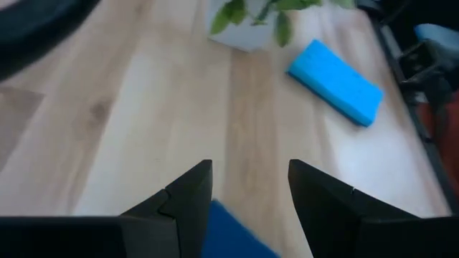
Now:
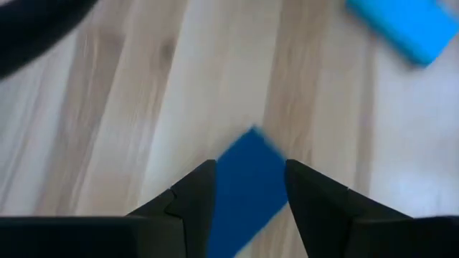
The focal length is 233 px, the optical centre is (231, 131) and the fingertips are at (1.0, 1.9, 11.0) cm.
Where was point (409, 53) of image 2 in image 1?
[351, 117]
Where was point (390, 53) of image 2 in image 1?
[335, 116]
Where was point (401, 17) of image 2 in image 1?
[337, 86]
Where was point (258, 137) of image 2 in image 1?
[221, 209]
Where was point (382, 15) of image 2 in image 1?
[323, 84]
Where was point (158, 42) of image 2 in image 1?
[87, 102]
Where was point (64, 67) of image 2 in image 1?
out of view
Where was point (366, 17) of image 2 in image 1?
[308, 86]
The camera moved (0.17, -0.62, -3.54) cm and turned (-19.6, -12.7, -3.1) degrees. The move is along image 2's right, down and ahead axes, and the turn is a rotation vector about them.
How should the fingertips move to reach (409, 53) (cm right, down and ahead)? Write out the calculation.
In image 1: (351, 117)
Lens distortion: small
With the camera's turn undone = (351, 117) rotated by (19.6, 12.7, 3.1) degrees = (445, 32)
Shift in x = 445 − 409 = 36 px
Pixels from centre = 445 − 231 = 214 px
Depth = (focal length × move right − pixels from centre × move ahead) ÷ shift = (233 × 0.17 − 214 × (-3.54)) ÷ 36 = (39.61 − (-757.56)) ÷ 36 = 797.17 ÷ 36 = 22.1 cm
Right of the camera ≈ 17.2 cm
Down from the camera ≈ -7.5 cm
From the fingertips = (right, down, depth) − fingertips = (17.2, -7.5, 22.1) − (1.0, 1.9, 11.0) = (16.2, -9.4, 11.1) cm
Between the fingers? no
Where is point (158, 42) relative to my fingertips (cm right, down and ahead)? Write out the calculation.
In image 1: (87, 102)
Lens distortion: small
With the camera's turn undone = (87, 102) rotated by (19.6, 12.7, 3.1) degrees = (144, 15)
Shift in y = 15 − 42 = -27 px
Pixels from centre = 15 − 131 = -116 px
Depth = (focal length × move down − pixels from centre × move ahead) ÷ shift = (233 × (-0.62) − (-116) × (-3.54)) ÷ (-27) = (-144.46 − 410.64) ÷ (-27) = -555.1 ÷ (-27) = 20.6 cm
Right of the camera = (x − centre x) × depth ÷ focal length = (158 − 231) × 20.6 ÷ 233 = -6.5 cm
Down from the camera = (y − centre y) × depth ÷ focal length = (42 − 131) × 20.6 ÷ 233 = -7.9 cm
From the fingertips = (right, down, depth) − fingertips = (-6.5, -7.9, 20.6) − (1.0, 1.9, 11.0) = (-7.5, -9.8, 9.6) cm
Between the fingers? no
